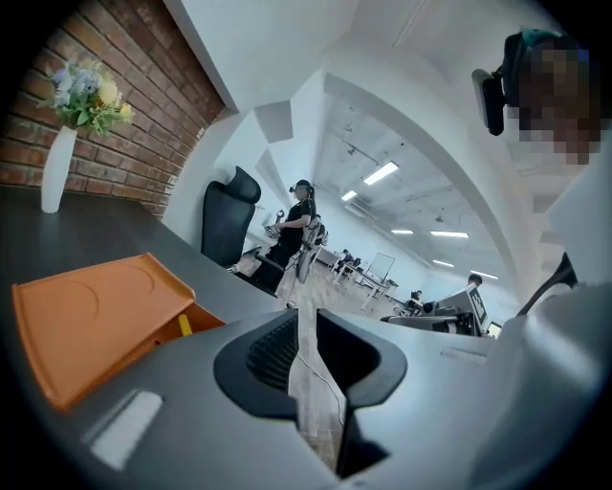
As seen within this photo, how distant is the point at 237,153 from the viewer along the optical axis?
737 millimetres

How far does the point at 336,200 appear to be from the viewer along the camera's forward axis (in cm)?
487.3

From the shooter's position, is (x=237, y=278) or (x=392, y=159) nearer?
(x=237, y=278)

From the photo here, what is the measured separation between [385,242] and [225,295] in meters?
5.270

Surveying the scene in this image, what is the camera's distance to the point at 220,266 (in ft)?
1.518

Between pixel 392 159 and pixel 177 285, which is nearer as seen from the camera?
pixel 177 285

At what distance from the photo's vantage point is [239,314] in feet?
1.045

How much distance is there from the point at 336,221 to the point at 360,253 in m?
1.373

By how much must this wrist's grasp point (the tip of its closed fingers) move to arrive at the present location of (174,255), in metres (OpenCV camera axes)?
(-0.416, -0.013, 0.241)

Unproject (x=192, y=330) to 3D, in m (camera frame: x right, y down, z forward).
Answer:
(-0.201, 0.156, 0.191)

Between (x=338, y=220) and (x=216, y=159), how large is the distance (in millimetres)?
4554

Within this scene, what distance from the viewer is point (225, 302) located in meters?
0.326

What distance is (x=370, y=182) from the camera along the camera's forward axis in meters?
3.174

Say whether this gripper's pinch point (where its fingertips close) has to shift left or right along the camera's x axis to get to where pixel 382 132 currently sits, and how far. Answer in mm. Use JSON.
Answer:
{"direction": "right", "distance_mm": 1226}

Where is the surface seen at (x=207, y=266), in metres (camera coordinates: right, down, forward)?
(-0.329, 0.080, 0.415)

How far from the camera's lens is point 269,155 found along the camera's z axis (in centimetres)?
117.9

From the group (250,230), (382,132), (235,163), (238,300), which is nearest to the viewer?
(238,300)

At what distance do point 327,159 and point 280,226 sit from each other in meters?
2.911

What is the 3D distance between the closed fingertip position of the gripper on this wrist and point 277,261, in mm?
1466

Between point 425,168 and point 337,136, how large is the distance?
1800mm

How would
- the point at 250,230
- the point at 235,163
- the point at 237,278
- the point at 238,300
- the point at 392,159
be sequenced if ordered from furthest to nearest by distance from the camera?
1. the point at 392,159
2. the point at 250,230
3. the point at 235,163
4. the point at 237,278
5. the point at 238,300

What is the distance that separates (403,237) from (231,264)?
5.380 meters

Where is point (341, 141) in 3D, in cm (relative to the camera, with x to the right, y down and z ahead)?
(69.5, -205.4, 256.5)

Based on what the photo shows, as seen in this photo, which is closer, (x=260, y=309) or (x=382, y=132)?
(x=260, y=309)

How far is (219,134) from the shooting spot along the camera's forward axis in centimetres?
60.4

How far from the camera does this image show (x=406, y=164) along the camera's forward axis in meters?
2.258

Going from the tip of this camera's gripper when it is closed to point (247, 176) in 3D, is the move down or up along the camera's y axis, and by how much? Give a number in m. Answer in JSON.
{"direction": "up", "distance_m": 0.465}
